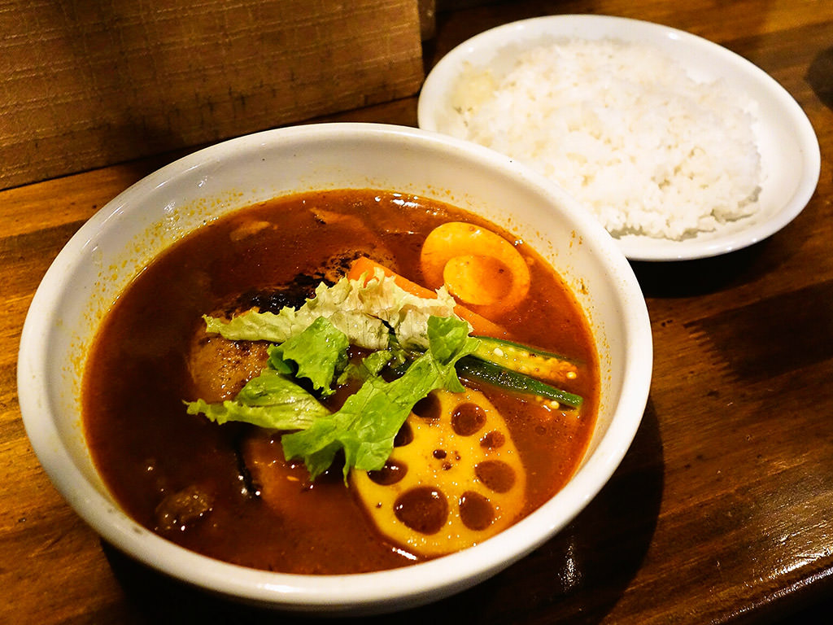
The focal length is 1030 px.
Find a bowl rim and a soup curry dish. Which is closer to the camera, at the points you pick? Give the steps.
Bowl rim: at (368, 583), depth ≈ 27.9 cm
Soup curry dish: at (341, 385), depth ≈ 35.0 cm
Depths: 27.9 < 35.0
Answer: bowl rim
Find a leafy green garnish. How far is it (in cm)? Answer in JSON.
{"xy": [346, 314], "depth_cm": 35.9}
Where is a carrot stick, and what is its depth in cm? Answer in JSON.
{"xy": [422, 292], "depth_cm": 38.1}
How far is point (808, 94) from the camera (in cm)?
56.3
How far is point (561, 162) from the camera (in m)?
0.485
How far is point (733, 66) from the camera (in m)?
0.560
